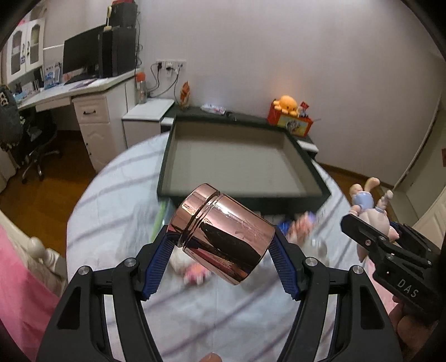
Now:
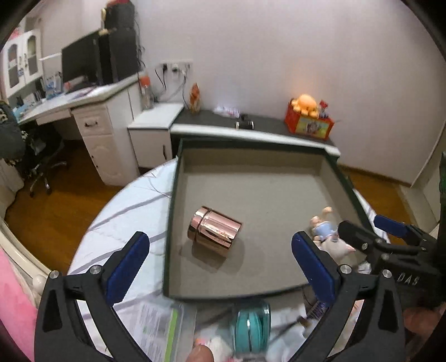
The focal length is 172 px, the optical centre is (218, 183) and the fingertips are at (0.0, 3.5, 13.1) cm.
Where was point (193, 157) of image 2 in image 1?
[184, 129]
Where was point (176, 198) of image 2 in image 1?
[167, 162]
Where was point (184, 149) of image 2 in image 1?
[177, 122]
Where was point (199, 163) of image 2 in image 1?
[189, 135]
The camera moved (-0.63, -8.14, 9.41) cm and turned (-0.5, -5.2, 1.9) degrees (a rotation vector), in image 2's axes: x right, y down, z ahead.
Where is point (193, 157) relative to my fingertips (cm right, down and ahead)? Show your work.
Same point in image 1: (184, 129)
Lens distortion: too large to triangulate
Depth by eye ≈ 29.2 cm
Right of the camera ≈ -4.4 cm
Down from the camera ≈ -4.5 cm
Offset = (right, down, depth) − fingertips = (-4.4, -4.5, 29.2) − (0.0, 3.5, 13.1) = (-4.4, -8.0, 16.1) cm
Between the fingers? no
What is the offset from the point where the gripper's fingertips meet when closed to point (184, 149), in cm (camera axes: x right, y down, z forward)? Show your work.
Same point in image 1: (177, 122)
Lens distortion: too large to triangulate
Depth by eye ≈ 27.9 cm
Right of the camera ≈ -5.8 cm
Down from the camera ≈ -5.7 cm
Offset = (right, down, depth) − fingertips = (-5.8, -5.7, 27.9) − (0.0, 3.5, 13.1) = (-5.8, -9.2, 14.8) cm
Between the fingers? no
